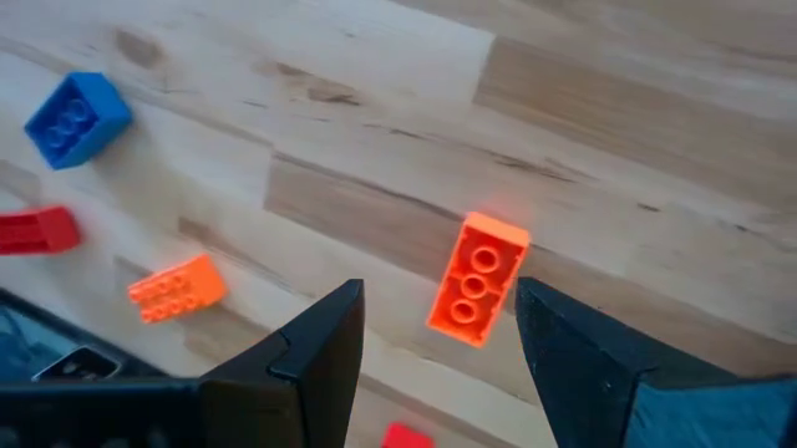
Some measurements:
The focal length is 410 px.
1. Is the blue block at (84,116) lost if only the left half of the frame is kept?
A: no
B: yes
A
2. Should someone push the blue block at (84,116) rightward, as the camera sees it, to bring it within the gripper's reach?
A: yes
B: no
A
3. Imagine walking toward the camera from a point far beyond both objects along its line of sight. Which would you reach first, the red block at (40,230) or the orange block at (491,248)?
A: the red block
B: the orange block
A
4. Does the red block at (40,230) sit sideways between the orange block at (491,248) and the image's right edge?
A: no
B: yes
A
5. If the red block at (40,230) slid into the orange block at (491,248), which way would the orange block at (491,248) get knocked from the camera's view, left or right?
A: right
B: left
A
